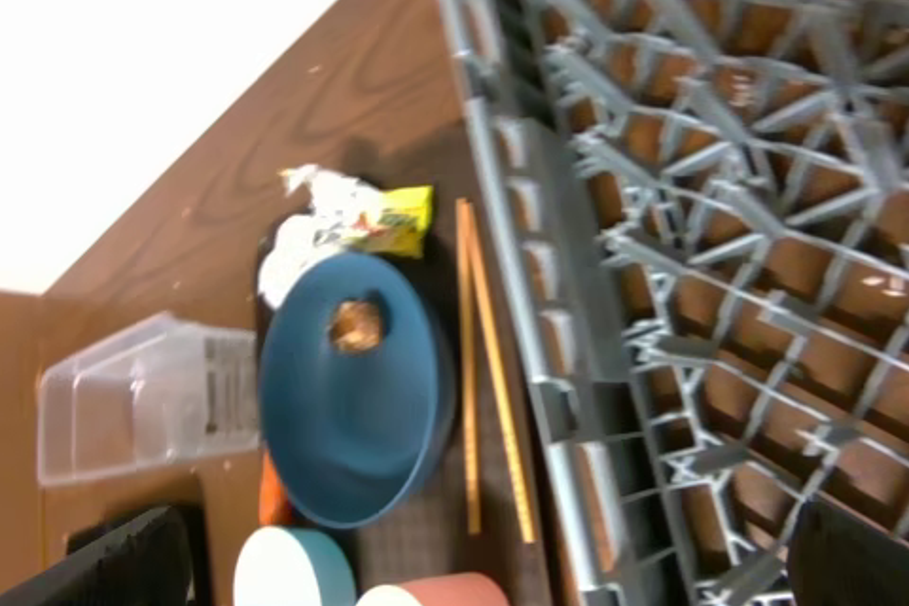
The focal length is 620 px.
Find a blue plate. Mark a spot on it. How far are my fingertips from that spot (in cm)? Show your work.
Where the fingertips would meet: pixel (492, 557), depth ≈ 9.5 cm
Blue plate: pixel (355, 408), depth ≈ 50.9 cm
Ahead = object depth − fingertip depth = 50.9 − 9.5 = 41.4 cm
Right of the fingertips ≈ -11.5 cm
Down from the fingertips ≈ 2.8 cm
Straight-line distance = √(ahead² + right² + down²) = √(41.4² + (-11.5)² + 2.8²) = 43.1 cm
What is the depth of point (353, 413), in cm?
50.8
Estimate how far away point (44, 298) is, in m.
1.005
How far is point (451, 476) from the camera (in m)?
0.443
